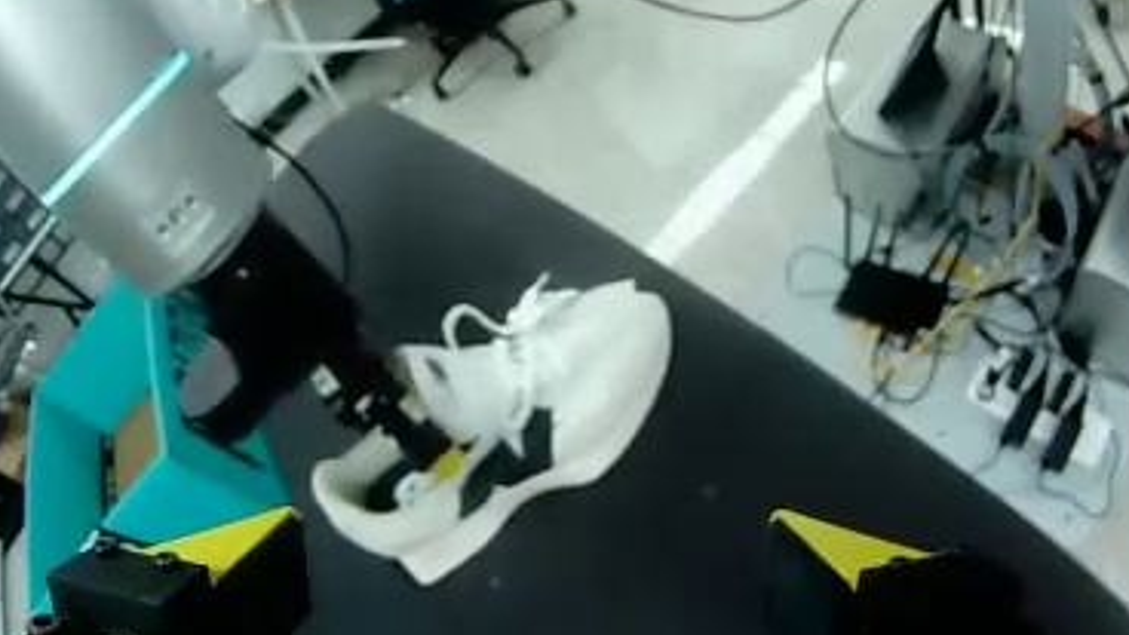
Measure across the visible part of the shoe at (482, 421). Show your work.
Actual size ≈ 27.8 cm
Endpoints: (328, 520), (665, 306)
Size in the image = √((665 - 328)² + (520 - 306)²) = 399 px
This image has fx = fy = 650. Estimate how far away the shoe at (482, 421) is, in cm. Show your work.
Distance = focal length · actual size / size in the image = 650 · 27.8 / 399 = 45.3 cm
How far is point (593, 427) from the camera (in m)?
0.424
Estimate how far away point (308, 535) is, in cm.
54.0
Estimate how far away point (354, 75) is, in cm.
322.4
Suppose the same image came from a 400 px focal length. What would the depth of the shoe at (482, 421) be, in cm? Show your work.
Distance = focal length · actual size / size in the image = 400 · 27.8 / 399 = 27.9 cm
